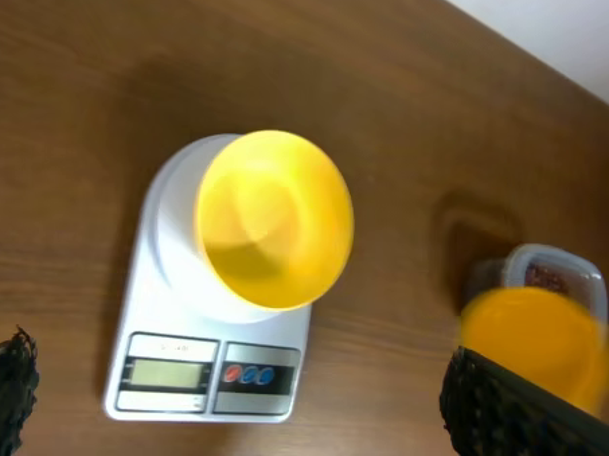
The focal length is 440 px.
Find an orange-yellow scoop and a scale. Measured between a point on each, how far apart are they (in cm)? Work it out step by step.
Orange-yellow scoop: at (274, 213), depth ≈ 33.9 cm
Scale: at (206, 366), depth ≈ 32.5 cm
Difference across the image ≈ 12.6 cm
Depth difference = 33.9 − 32.5 = 1.4 cm
Distance = √(difference across the image² + depth difference²) = √(12.6² + 1.4²) = 12.7 cm
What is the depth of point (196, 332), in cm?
32.2
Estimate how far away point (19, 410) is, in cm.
8.8
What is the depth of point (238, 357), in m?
0.336
